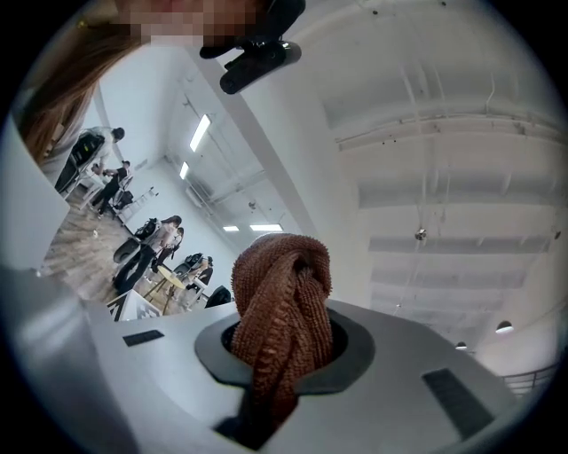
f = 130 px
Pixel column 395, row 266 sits 3.21 m from the camera.
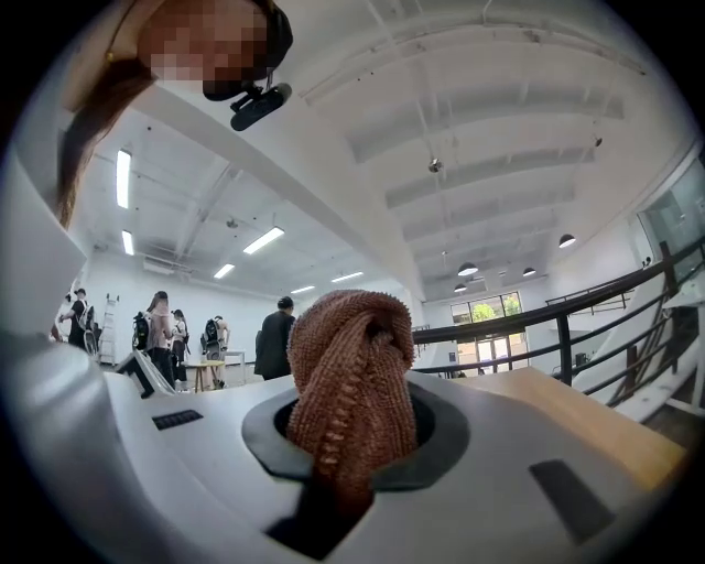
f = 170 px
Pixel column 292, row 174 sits 1.12 m from the camera.
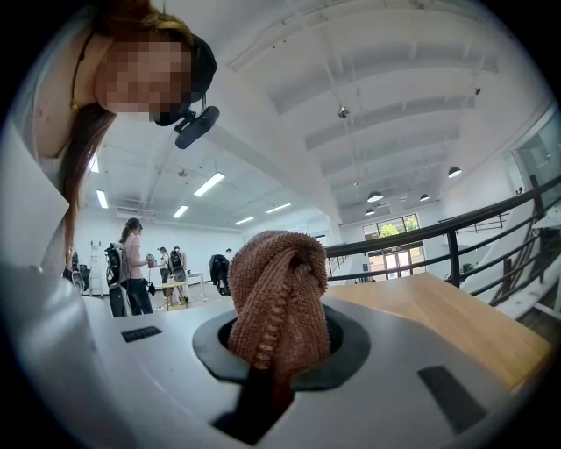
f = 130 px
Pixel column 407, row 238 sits 0.67 m from the camera.
